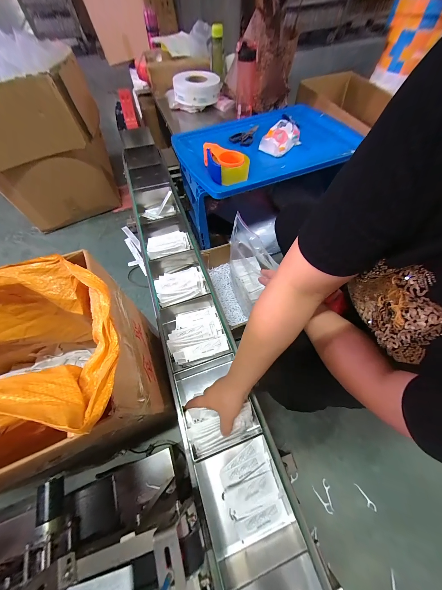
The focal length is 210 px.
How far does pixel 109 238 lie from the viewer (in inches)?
45.71

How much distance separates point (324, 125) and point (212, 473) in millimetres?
1269

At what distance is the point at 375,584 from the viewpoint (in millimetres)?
545

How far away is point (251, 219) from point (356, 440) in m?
0.97

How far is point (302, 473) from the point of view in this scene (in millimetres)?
643

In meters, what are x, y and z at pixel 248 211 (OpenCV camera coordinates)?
(0.132, -0.402, 1.001)

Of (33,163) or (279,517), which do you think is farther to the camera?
(33,163)

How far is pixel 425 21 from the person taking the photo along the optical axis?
1372 mm

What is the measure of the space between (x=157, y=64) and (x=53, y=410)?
1691mm

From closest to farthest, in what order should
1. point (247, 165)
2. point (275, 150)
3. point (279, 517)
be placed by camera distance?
point (279, 517) < point (247, 165) < point (275, 150)

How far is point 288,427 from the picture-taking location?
68.9 centimetres

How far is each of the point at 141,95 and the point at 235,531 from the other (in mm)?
2167

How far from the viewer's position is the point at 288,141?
28.14 inches

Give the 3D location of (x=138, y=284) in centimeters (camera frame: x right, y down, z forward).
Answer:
(-39.0, -4.9, 98.0)

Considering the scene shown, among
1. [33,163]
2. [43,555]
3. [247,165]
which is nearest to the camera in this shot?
[43,555]

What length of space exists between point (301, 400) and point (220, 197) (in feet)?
1.84

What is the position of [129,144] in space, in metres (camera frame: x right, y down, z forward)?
(-0.461, -0.761, 1.049)

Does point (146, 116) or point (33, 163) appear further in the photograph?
point (146, 116)

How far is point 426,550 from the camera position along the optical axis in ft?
1.89

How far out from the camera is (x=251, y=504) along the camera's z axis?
14.53 inches

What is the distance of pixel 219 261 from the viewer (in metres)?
0.93

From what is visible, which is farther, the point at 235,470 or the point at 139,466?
the point at 139,466

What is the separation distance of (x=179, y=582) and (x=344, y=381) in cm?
31.3
